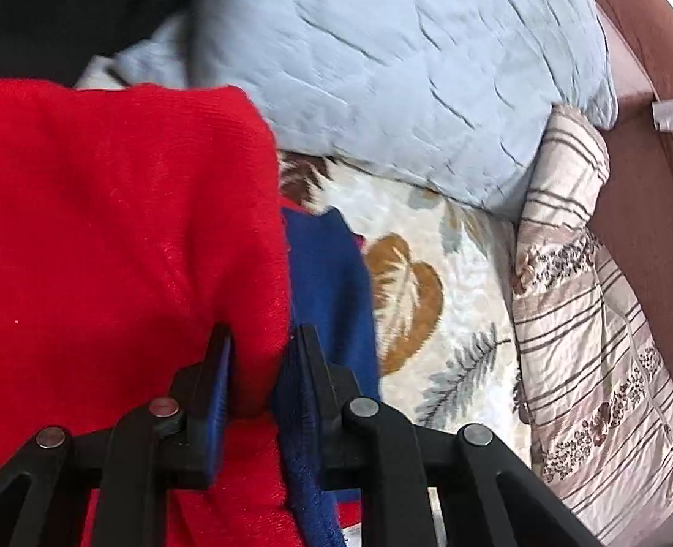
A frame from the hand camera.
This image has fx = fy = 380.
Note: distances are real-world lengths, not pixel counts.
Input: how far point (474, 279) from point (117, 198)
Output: Approximately 39.2 centimeters
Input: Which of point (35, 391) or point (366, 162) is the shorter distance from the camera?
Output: Point (35, 391)
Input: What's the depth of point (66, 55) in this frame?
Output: Approximately 13.7 centimeters
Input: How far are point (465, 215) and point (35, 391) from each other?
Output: Approximately 46.0 centimeters
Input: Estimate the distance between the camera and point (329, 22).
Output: Approximately 20.0 centimeters
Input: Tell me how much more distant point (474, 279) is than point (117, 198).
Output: Approximately 30.9 centimeters
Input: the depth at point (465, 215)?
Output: Approximately 45.5 centimeters
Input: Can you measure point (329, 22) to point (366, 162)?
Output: Approximately 13.9 centimeters
